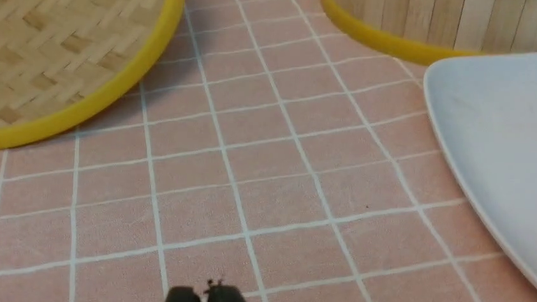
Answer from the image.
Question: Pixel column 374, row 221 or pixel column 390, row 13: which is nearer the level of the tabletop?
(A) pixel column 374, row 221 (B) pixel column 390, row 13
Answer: (A)

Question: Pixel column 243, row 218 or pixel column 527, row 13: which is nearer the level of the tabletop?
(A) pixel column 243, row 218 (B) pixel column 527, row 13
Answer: (A)

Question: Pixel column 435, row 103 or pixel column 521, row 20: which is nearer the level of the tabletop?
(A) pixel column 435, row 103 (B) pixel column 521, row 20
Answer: (A)

